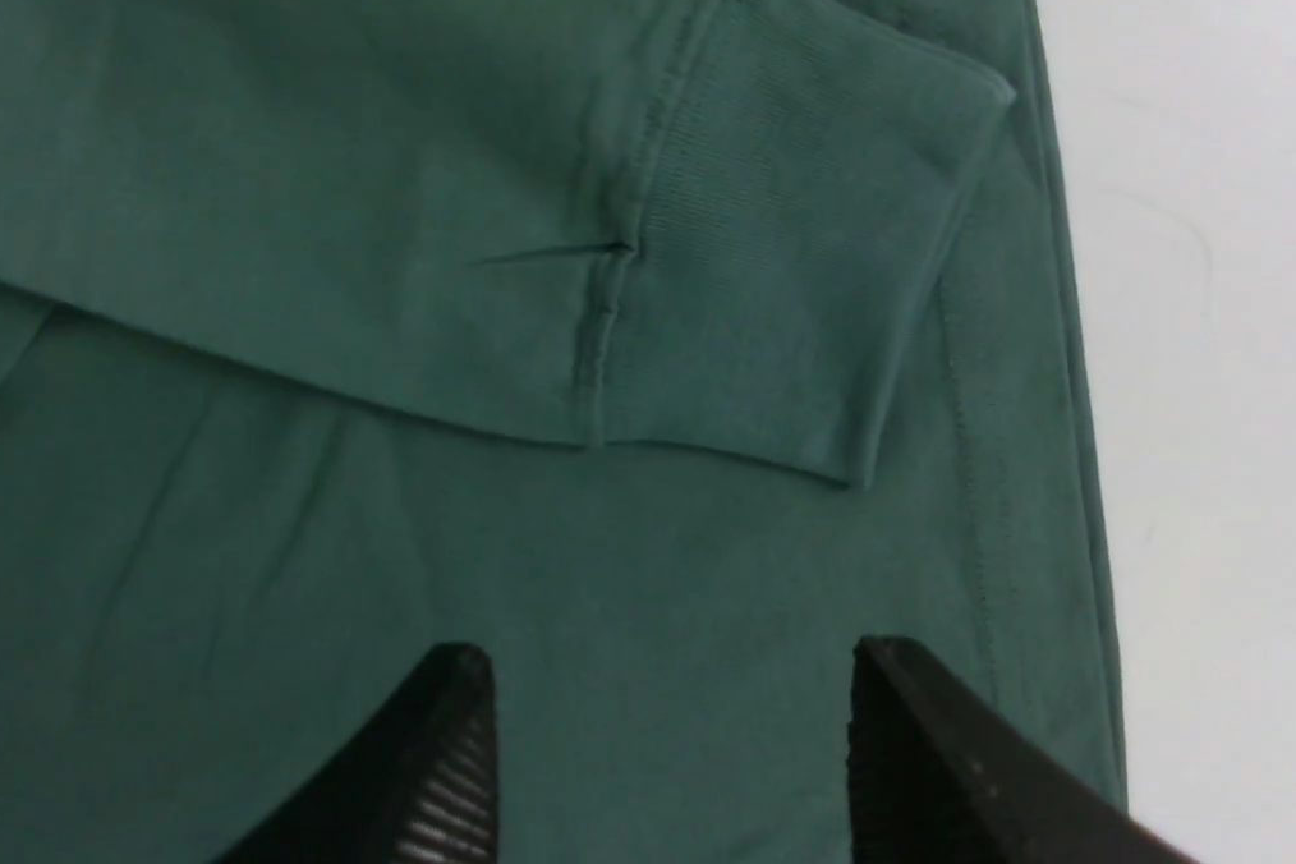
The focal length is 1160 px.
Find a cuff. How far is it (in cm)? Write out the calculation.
Pixel: (837, 118)
Opposite edges: (714, 449), (873, 21)
Span in pixels = √((873 − 714)² + (449 − 21)²) = 457 px
Real span ≈ 8.9 cm
Depth = focal length × real span ÷ span in pixels = 1160 × 8.9 ÷ 457 = 22.6 cm
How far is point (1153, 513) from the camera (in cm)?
23.5
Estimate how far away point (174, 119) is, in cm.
24.2
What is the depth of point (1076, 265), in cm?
22.5
